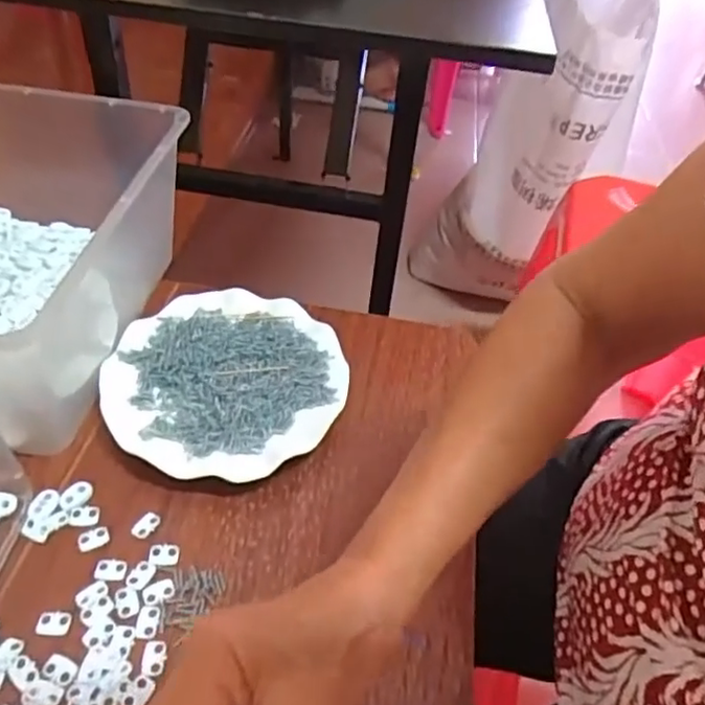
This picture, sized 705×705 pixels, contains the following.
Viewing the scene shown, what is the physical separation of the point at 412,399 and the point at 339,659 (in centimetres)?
30.1

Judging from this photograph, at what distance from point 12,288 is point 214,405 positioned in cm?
23.6

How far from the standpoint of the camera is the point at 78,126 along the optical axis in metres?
0.585

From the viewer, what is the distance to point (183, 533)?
0.441 meters

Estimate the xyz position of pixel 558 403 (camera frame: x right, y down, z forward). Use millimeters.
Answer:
(104, 25, 331)

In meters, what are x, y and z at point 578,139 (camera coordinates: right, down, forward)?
(0.367, -0.345, 1.029)

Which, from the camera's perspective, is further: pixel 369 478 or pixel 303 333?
pixel 303 333

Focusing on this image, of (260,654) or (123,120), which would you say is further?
(123,120)

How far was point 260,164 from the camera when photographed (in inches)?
75.20

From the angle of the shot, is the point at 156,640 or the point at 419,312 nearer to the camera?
the point at 156,640

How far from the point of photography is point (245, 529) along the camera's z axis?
44.6cm

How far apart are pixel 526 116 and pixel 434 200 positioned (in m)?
1.099

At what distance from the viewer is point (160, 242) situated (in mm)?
609

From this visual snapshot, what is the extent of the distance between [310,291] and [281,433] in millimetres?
741

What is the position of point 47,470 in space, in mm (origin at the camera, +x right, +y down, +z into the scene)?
(-214, 82, 459)

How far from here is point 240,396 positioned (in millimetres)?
500

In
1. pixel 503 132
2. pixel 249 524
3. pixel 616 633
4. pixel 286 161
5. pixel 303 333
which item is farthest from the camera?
pixel 286 161

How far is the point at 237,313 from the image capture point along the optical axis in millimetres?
564

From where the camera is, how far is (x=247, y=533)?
44.3cm

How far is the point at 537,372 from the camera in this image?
32.8 cm

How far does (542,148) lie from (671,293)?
2.883ft

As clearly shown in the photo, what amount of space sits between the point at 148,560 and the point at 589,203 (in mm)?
804

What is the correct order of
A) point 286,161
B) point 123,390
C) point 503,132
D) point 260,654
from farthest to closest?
point 286,161 → point 503,132 → point 123,390 → point 260,654
